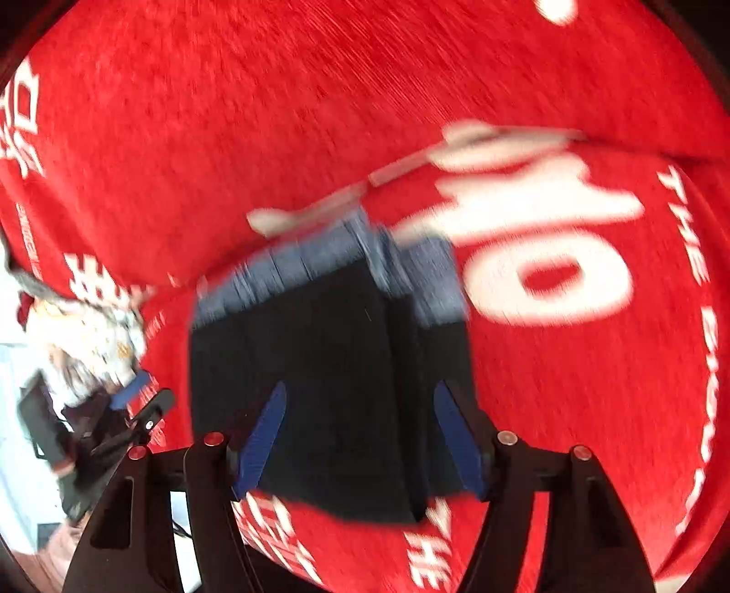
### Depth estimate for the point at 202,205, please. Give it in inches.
8.5 in

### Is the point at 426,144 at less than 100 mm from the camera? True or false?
false

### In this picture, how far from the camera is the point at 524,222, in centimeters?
17.2 cm

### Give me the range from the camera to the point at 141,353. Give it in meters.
0.609 m

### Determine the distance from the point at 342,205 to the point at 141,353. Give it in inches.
28.8 in

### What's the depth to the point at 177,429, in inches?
18.5 in

